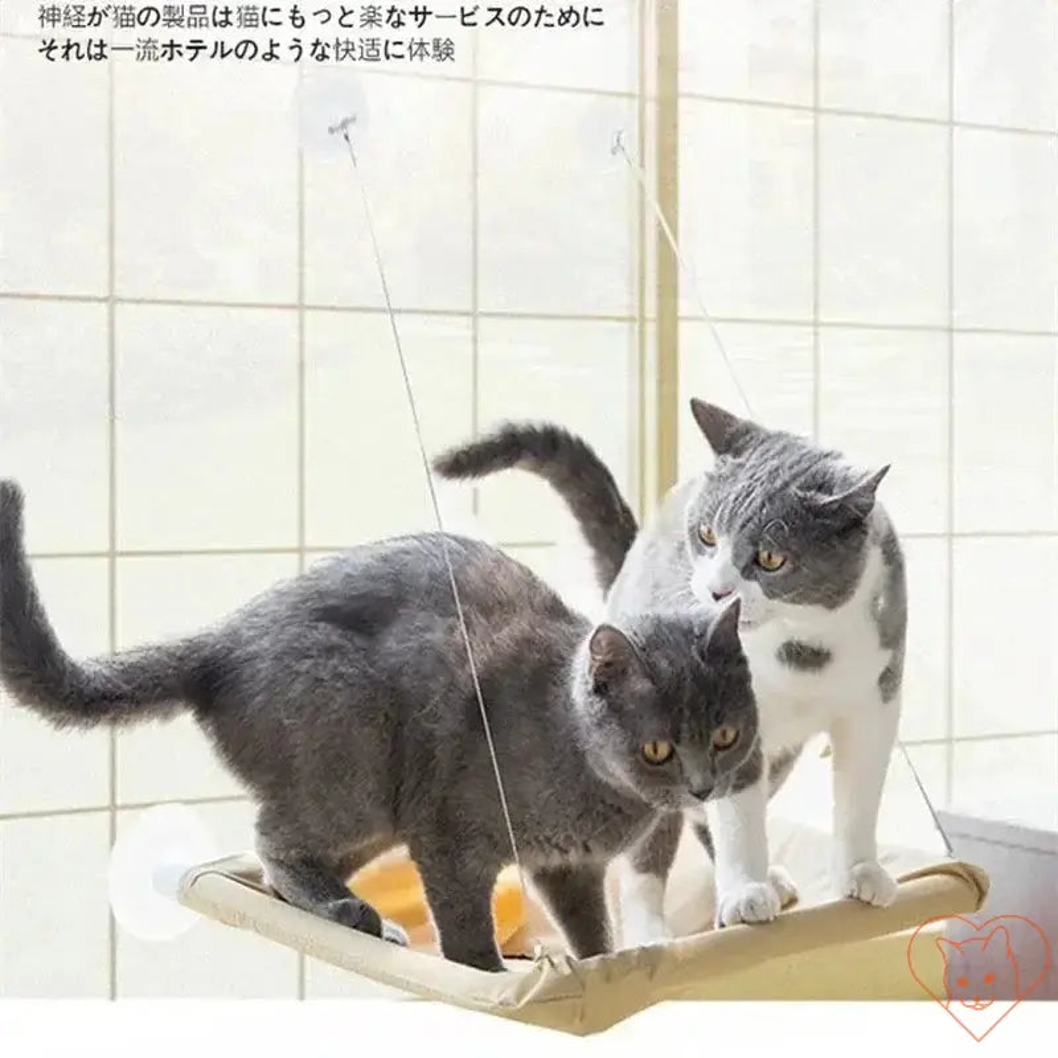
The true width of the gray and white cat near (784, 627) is twenty centimetres.
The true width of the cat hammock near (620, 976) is fifty-two centimetres.
